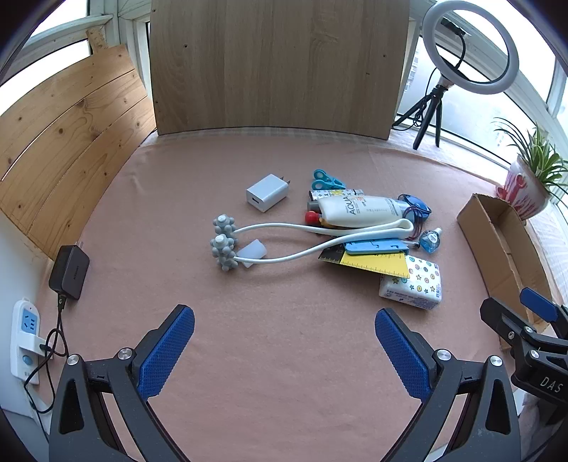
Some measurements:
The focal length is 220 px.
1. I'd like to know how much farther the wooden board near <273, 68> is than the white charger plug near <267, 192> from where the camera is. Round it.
7 centimetres
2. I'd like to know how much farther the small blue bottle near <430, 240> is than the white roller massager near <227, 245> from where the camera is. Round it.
5 centimetres
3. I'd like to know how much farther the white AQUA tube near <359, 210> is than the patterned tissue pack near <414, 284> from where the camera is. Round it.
4 centimetres
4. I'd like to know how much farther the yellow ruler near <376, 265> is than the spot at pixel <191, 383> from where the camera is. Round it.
6 centimetres
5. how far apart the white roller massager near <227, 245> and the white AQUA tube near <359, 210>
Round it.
15 centimetres
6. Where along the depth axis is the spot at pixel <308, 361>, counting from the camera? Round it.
17 centimetres
